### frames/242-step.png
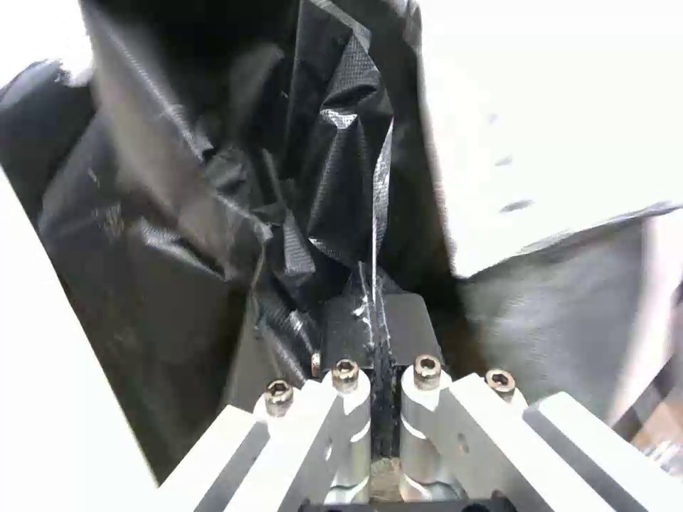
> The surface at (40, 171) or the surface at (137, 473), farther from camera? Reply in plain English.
It would be the surface at (137, 473).
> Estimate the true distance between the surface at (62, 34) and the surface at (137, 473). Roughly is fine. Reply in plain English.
23 cm
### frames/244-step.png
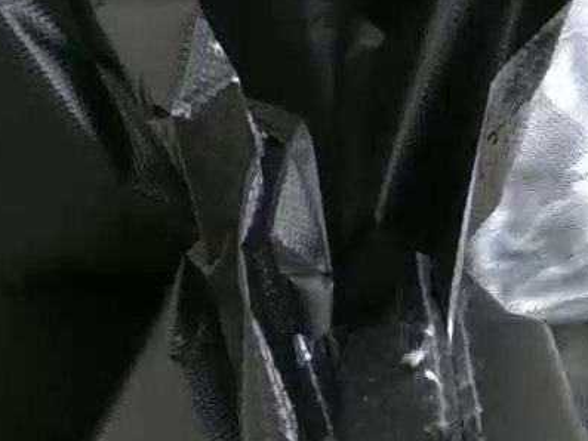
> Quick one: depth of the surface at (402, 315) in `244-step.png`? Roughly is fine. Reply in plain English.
I'd estimate 13 cm.
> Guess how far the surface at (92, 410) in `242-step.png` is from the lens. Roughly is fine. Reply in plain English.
That's 25 cm.
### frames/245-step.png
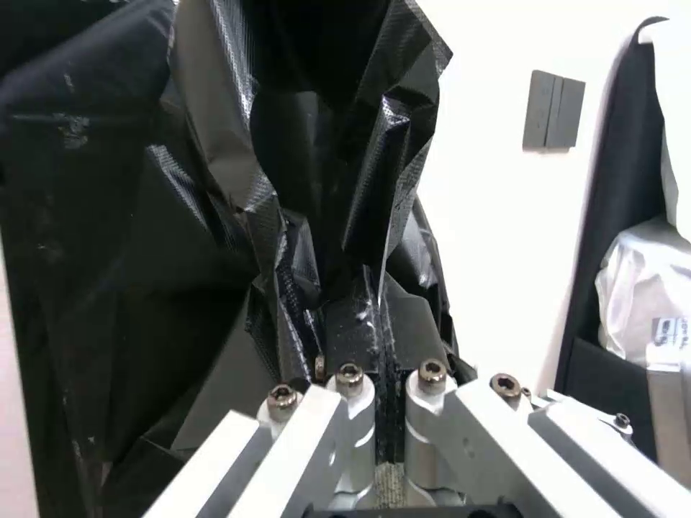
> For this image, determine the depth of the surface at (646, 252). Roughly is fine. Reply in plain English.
Its depth is about 71 cm.
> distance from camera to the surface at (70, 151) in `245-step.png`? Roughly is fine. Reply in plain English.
It's about 22 cm away.
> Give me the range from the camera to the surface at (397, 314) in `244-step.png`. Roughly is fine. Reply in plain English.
13 cm from the camera.
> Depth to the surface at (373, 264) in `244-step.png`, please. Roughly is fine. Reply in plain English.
I'd say 13 cm.
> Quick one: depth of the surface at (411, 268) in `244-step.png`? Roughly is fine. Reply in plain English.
13 cm, roughly.
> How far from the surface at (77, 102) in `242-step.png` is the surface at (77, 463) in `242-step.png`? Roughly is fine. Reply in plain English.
Straight line: 19 cm.
